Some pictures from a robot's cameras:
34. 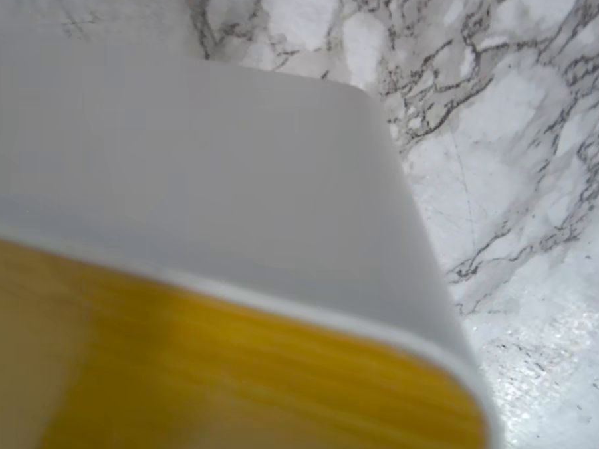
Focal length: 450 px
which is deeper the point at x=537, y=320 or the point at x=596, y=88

The point at x=537, y=320

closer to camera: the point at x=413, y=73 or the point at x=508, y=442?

The point at x=413, y=73

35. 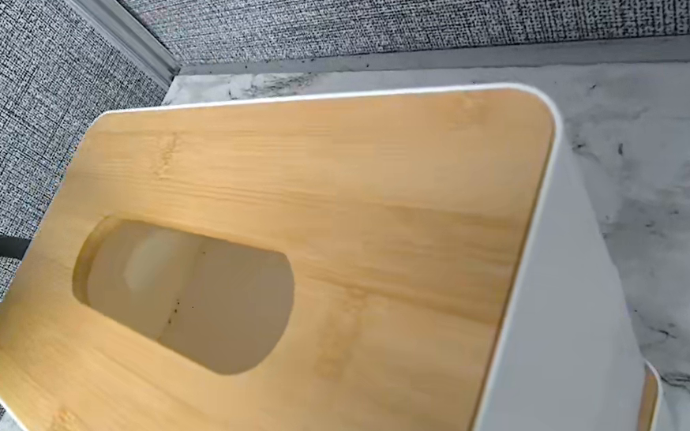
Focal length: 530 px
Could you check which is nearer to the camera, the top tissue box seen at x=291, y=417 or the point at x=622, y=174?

The top tissue box seen at x=291, y=417

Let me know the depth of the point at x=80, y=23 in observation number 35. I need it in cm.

72.6 cm

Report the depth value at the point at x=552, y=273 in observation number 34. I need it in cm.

23.9 cm

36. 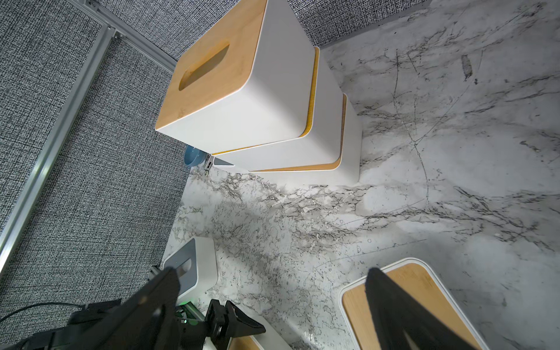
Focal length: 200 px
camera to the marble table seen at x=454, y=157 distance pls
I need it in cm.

28.6 cm

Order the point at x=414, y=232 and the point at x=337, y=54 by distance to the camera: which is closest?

The point at x=414, y=232

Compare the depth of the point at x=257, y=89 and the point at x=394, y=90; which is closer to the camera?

The point at x=257, y=89

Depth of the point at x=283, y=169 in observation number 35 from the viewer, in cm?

15.8 cm

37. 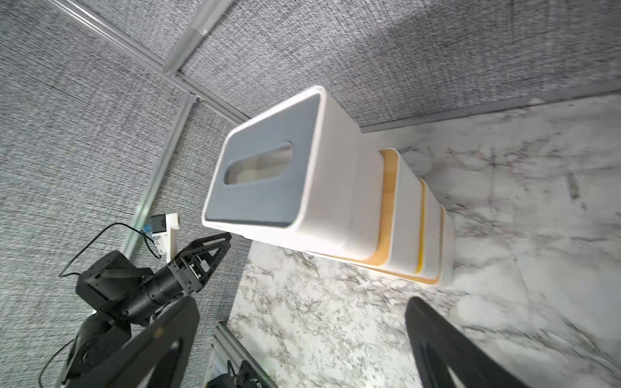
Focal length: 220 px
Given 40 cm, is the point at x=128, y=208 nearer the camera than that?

No

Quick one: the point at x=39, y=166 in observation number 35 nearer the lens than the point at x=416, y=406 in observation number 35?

No

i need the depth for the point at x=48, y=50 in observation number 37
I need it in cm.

55.7 cm

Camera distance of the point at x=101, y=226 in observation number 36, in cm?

67.2 cm

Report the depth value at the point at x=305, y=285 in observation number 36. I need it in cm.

37.1 cm

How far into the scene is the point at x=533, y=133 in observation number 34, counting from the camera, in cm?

22.0 cm

